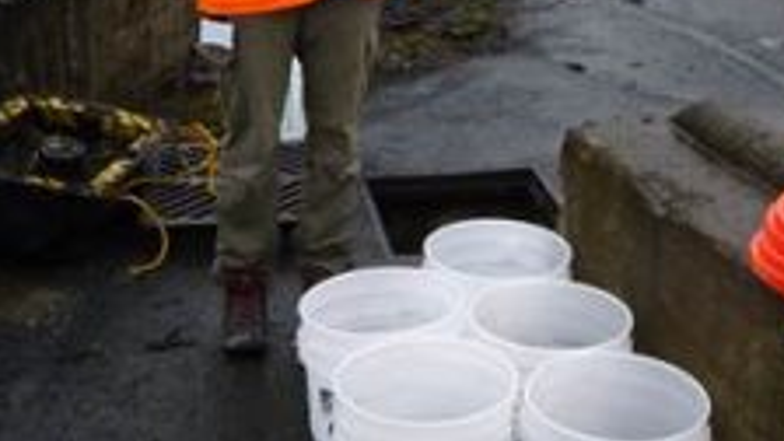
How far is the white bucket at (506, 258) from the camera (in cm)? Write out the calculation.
Edges: (421, 262), (570, 246)
Real span ≈ 38.3 cm
Span in pixels = sqrt((570 - 421)^2 + (262 - 246)^2) = 150 px
Focal length ≈ 1530 px
Distance = focal length * real span / span in pixels = 1530 * 38.3 / 150 = 390.7 cm
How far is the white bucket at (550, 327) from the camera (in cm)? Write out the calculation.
Edges: (474, 336), (621, 300)
Real span ≈ 35.0 cm
Span in pixels = sqrt((621 - 474)^2 + (336 - 300)^2) = 151 px
Distance = focal length * real span / span in pixels = 1530 * 35.0 / 151 = 354.6 cm
